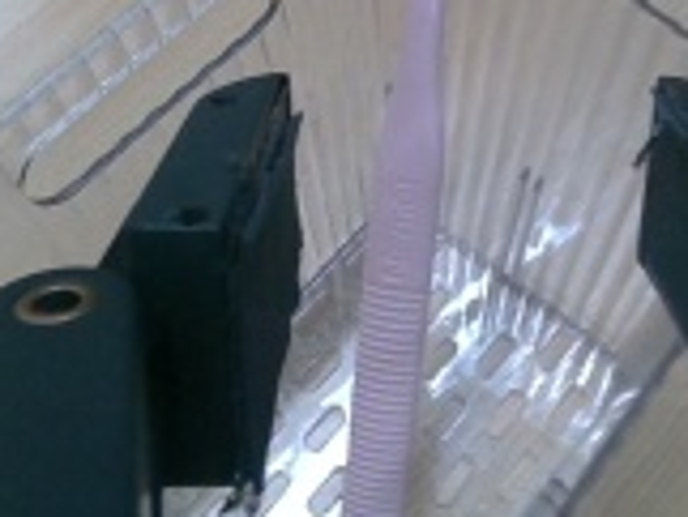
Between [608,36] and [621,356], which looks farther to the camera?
[621,356]

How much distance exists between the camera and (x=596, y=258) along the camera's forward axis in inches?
7.77

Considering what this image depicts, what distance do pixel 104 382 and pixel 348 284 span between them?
0.17 m

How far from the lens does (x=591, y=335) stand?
0.736 ft

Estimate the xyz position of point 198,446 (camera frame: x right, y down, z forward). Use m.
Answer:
(-0.013, 0.017, 0.087)

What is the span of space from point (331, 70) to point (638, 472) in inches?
4.59

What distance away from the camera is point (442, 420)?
22.3 cm

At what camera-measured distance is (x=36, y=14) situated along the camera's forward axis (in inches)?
11.24

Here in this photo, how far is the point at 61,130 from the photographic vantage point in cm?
13.9

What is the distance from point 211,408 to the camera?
0.282 ft

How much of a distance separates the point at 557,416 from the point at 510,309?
0.03 metres

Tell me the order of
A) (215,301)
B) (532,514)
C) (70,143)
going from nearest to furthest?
1. (215,301)
2. (70,143)
3. (532,514)

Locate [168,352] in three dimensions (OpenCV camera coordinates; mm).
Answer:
(-15, 8, 84)

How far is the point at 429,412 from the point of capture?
22.4cm

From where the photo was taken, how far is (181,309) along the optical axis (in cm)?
8.3

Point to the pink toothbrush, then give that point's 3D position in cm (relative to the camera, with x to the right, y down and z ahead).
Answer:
(408,232), at (0.9, -0.4, 13.4)

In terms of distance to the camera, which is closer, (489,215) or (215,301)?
(215,301)
